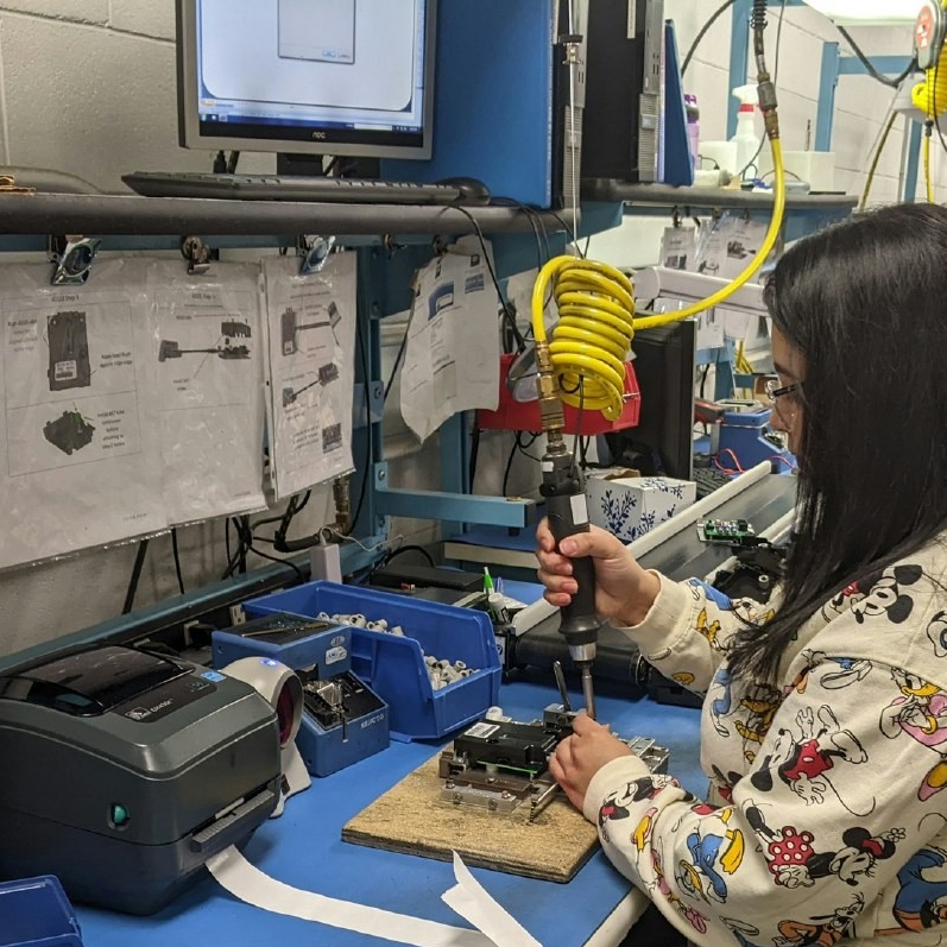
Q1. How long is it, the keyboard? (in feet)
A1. 1.2 ft

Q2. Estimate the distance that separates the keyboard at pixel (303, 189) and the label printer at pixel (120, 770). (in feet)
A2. 2.1 ft

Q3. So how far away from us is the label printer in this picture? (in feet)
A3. 4.8 ft

